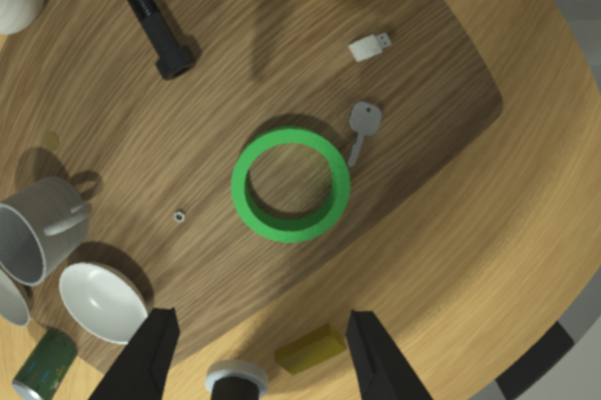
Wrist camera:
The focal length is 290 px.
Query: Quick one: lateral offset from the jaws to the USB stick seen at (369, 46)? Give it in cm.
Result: Right by 8.4 centimeters
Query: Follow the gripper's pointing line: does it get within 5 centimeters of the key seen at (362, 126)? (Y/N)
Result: N
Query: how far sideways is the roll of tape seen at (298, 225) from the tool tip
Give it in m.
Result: Right by 0.030 meters
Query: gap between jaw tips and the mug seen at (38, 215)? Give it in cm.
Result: 23.1 centimeters
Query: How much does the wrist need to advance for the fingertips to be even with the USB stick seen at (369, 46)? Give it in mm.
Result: 163 millimeters
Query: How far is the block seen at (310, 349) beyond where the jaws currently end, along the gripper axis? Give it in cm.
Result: 15.7 centimeters
